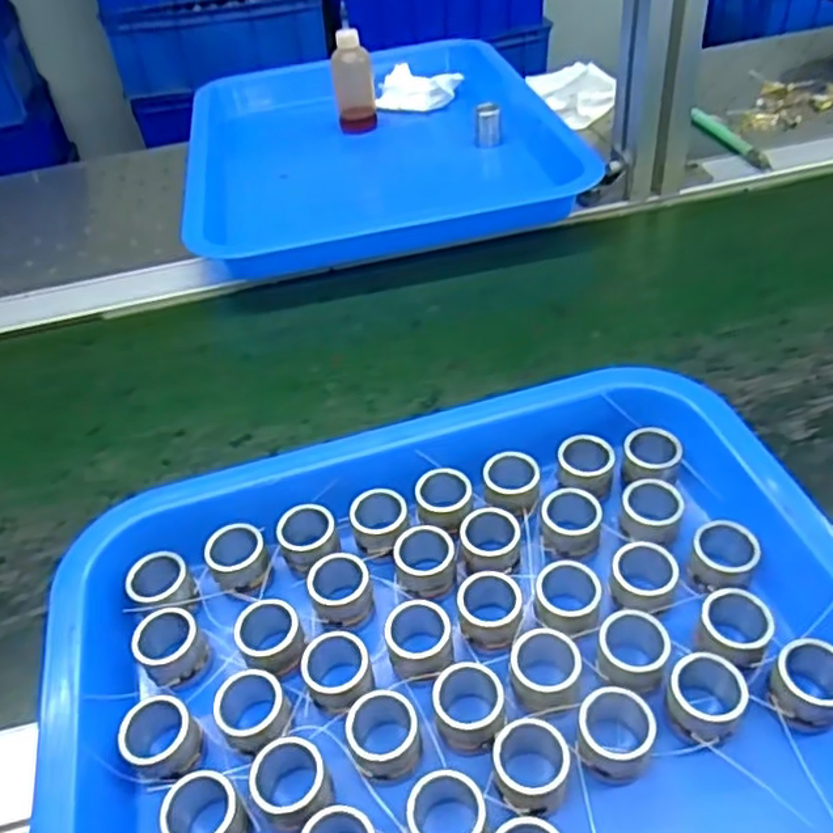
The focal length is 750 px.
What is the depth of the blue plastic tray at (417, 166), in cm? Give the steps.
Endpoints: (180, 236), (604, 161)
Real size ~ 38.2 cm
Apparent size = sqrt((604 - 180)**2 + (236 - 161)**2) = 431 px
Depth = focal length * real size / apparent size = 750 * 38.2 / 431 = 66.5 cm
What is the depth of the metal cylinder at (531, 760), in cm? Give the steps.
Endpoints: (531, 718), (531, 812)
Real size ~ 3.2 cm
Apparent size = 812 - 718 = 94 px
Depth = focal length * real size / apparent size = 750 * 3.2 / 94 = 25.5 cm
